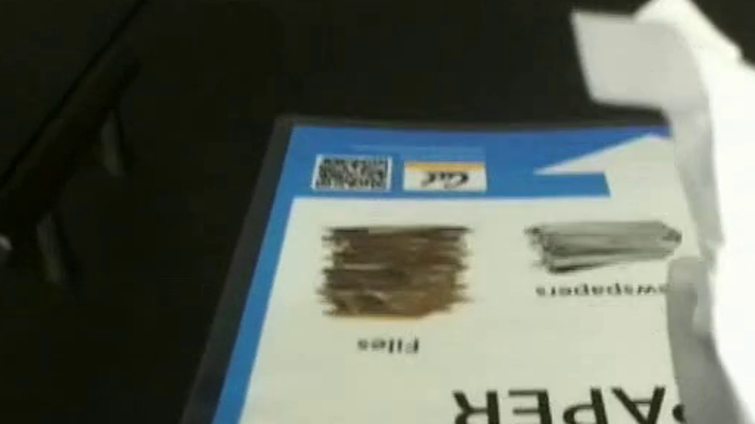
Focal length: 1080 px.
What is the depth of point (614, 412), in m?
0.278
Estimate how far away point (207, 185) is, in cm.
38.8
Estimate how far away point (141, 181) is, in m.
0.389
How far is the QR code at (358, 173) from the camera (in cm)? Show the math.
Real span ≈ 2.9 cm
Edge pixels: (313, 173), (391, 173)
Span in pixels = 391 - 313 = 78 px
Depth = focal length * real span / span in pixels = 1080 * 2.9 / 78 = 40.2 cm
